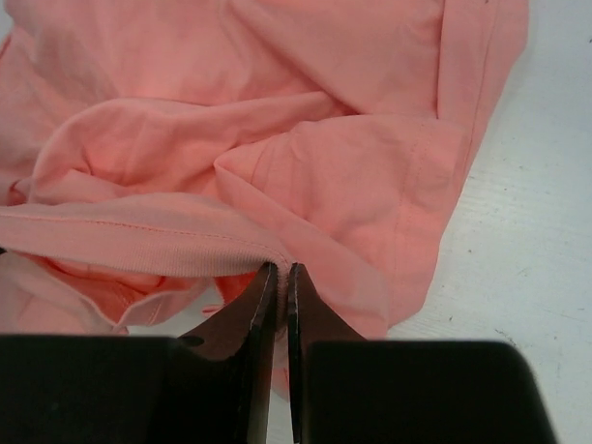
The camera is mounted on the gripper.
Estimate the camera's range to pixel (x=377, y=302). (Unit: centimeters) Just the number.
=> 20.9
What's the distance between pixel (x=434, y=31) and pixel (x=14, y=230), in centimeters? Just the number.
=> 23.5
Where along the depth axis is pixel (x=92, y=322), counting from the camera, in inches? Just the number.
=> 9.6
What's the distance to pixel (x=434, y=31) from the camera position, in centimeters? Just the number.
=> 21.6
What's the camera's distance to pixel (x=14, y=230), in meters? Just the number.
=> 0.159
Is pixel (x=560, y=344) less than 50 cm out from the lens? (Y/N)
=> Y
